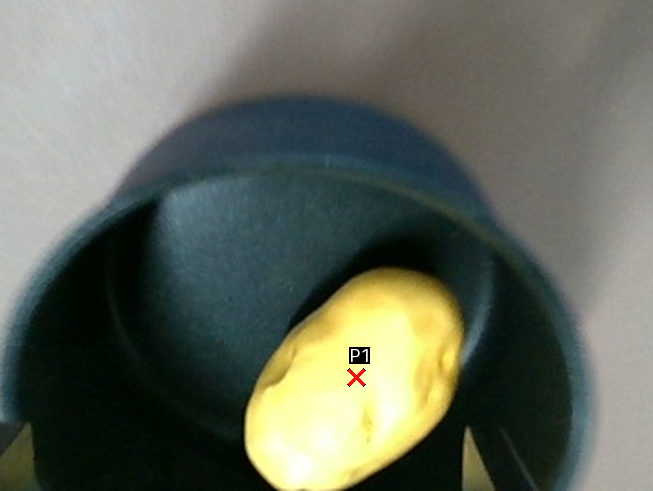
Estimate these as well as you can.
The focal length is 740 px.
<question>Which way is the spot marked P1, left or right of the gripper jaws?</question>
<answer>right</answer>
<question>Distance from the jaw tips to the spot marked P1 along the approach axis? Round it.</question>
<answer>7cm</answer>
